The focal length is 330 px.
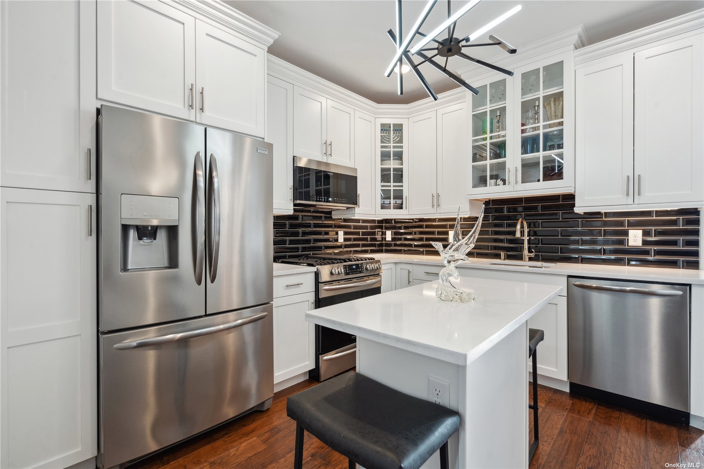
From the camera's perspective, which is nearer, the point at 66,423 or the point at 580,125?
the point at 66,423

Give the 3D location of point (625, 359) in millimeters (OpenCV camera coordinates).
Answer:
(1821, 833, 2230)

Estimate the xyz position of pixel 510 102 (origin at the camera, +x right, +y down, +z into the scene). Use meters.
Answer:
(1.36, -1.14, 2.88)

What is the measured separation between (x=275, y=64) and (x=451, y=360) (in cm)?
267

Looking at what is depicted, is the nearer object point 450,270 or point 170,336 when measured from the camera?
point 450,270

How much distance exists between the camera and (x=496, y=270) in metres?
2.80

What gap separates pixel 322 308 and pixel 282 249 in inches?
78.6

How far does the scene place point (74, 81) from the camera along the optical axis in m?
1.58

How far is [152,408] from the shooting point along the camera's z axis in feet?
5.55

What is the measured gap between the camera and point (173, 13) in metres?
1.88

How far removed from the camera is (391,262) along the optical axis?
3.40 metres

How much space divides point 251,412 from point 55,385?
3.59ft

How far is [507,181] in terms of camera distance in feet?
9.56

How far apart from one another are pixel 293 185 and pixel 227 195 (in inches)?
36.9

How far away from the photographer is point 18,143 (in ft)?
4.71

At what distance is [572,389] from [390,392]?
2.09 meters

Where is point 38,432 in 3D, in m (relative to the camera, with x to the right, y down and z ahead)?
(-1.39, 0.88, 1.49)

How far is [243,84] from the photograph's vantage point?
2219mm

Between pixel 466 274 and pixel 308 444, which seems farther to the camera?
pixel 466 274

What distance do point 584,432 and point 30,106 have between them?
11.0ft

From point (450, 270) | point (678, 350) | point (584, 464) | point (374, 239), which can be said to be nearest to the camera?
point (450, 270)

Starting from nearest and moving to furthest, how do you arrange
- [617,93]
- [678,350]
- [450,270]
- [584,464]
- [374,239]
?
1. [450,270]
2. [584,464]
3. [678,350]
4. [617,93]
5. [374,239]

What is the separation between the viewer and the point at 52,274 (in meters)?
1.52
